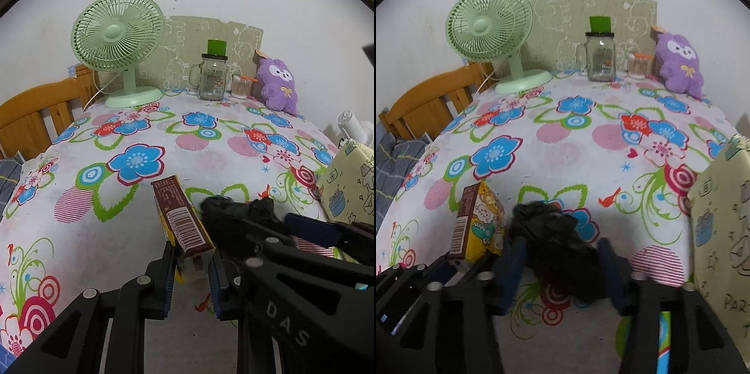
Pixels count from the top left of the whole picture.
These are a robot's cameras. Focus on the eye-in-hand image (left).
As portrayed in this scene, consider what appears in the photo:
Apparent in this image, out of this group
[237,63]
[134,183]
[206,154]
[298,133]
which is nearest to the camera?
[134,183]

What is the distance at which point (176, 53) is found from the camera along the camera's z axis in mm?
466

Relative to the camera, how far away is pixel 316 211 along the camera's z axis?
7.34 inches

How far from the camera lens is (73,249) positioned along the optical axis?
0.465ft

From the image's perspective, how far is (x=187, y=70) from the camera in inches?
20.11

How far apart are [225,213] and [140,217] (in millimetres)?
87

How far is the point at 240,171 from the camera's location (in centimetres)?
23.3

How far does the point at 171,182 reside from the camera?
13.6 cm

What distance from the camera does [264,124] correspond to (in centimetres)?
36.5

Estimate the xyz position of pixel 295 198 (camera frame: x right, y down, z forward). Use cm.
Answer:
(14.3, 1.3, 20.1)

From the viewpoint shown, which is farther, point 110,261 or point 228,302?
point 110,261

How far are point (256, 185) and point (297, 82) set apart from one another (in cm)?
62.8

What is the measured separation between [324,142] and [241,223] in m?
0.44

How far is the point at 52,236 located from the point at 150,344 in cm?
15.0

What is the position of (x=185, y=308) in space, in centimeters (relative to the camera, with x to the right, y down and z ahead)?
(-0.2, 9.3, 11.3)

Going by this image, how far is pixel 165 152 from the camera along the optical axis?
0.26 m

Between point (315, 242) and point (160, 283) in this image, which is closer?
point (160, 283)
